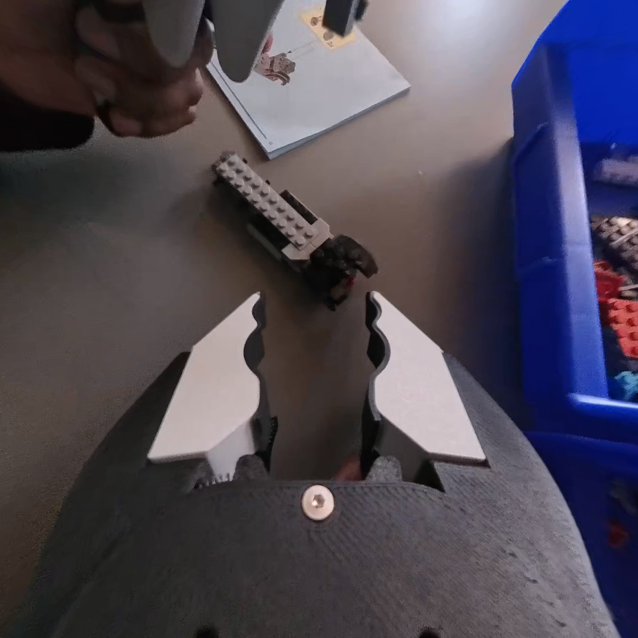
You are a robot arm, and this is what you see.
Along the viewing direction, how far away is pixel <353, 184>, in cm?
18.9 centimetres.
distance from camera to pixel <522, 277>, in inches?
5.4 inches.
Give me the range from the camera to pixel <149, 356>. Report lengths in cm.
16.0 centimetres.
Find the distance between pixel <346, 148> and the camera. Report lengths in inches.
7.7 inches.
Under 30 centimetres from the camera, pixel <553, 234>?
Yep.
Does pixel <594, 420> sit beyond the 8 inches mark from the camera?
Nope.
